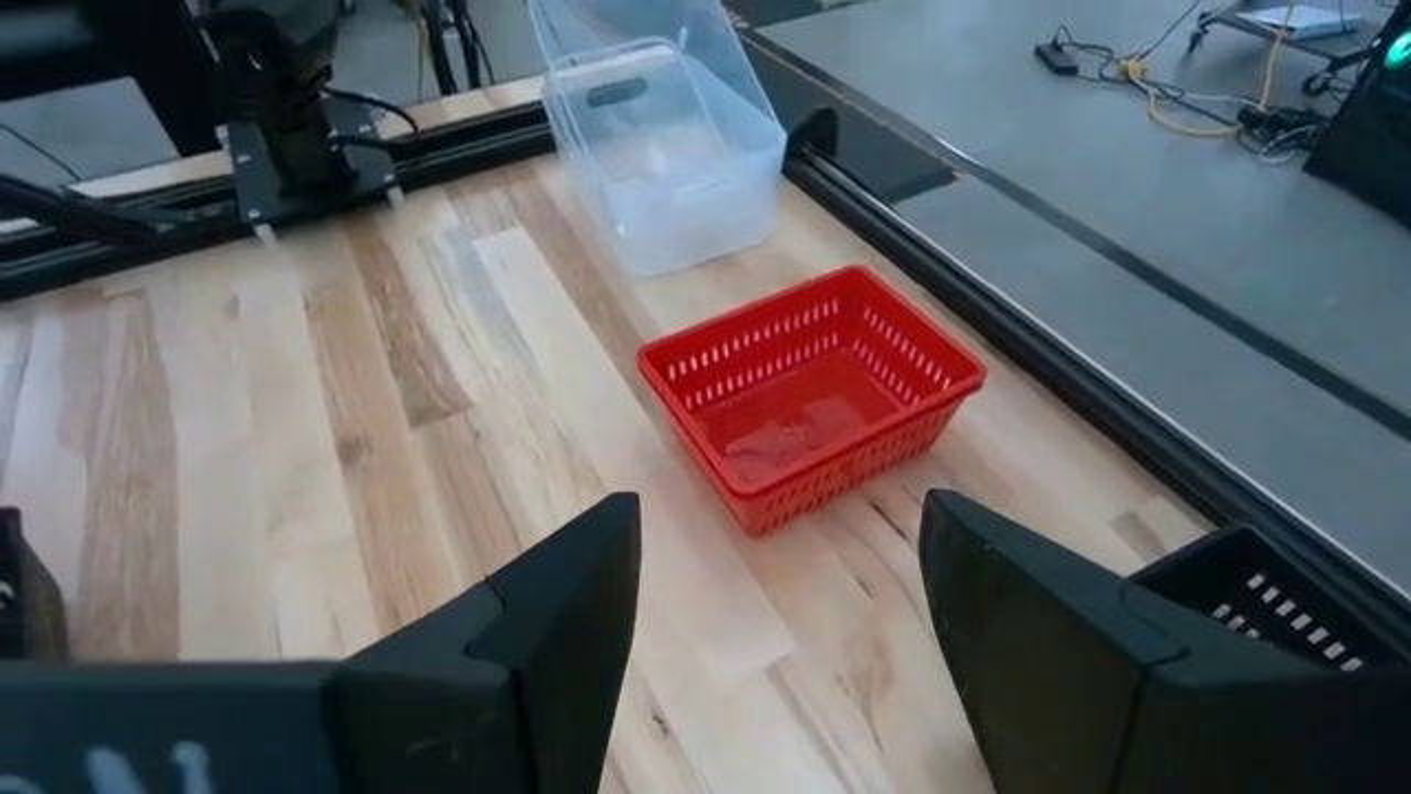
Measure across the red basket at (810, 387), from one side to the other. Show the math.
Real span ≈ 11.9 cm
Edge pixels: (774, 296), (868, 476)
Span in pixels = √((868 − 774)² + (476 − 296)²) = 203 px
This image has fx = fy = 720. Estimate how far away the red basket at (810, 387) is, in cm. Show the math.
Distance from the camera = focal length × real span ÷ span in pixels = 720 × 11.9 ÷ 203 = 42.2 cm
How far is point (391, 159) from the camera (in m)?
0.626
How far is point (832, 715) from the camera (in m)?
0.317
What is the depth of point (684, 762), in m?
0.305
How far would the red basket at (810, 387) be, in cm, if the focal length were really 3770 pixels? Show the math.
Distance from the camera = focal length × real span ÷ span in pixels = 3770 × 11.9 ÷ 203 = 221.0 cm
